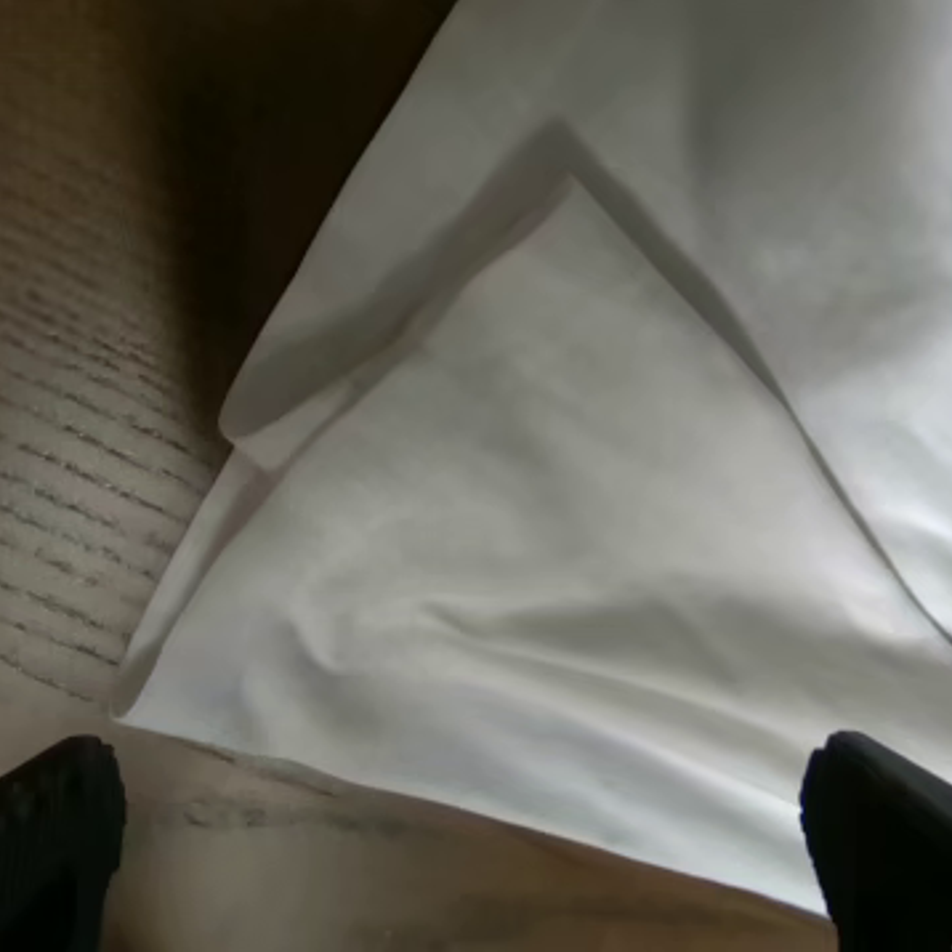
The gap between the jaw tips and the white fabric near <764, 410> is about 0.109 m.
